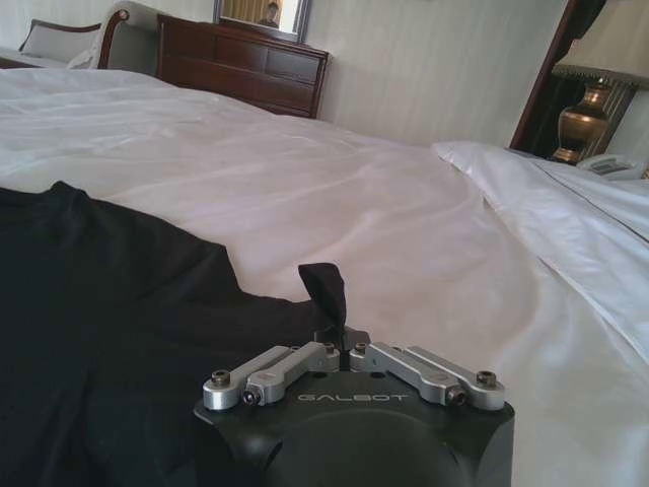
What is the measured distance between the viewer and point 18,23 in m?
3.14

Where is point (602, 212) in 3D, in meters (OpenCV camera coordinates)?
(0.485, -0.057, 0.674)

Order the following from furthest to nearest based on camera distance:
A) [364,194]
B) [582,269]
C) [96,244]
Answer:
[364,194] → [582,269] → [96,244]

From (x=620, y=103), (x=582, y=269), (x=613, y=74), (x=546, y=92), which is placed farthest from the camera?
(x=546, y=92)

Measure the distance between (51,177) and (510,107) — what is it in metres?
3.39

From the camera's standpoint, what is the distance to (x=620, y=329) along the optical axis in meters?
0.39

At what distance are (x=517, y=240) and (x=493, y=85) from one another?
9.633 feet

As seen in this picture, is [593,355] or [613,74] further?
[613,74]

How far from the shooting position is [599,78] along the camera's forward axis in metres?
1.84

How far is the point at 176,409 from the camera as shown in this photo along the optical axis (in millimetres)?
204

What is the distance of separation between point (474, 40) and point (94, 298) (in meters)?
3.38

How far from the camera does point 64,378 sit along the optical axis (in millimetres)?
207

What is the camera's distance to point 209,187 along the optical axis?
512 millimetres

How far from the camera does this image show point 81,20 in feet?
10.16

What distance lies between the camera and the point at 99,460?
177mm

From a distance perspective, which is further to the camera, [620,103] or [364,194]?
[620,103]

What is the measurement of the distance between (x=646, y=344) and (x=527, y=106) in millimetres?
3188

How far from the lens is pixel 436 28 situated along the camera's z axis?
2941 mm

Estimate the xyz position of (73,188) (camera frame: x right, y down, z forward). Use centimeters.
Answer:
(-24.4, -5.7, 39.0)

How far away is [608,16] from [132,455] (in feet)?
7.70

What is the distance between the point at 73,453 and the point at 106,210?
0.25 meters

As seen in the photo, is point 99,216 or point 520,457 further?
point 99,216

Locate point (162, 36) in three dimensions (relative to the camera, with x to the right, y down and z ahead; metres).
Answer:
(-1.057, -1.415, 2.654)
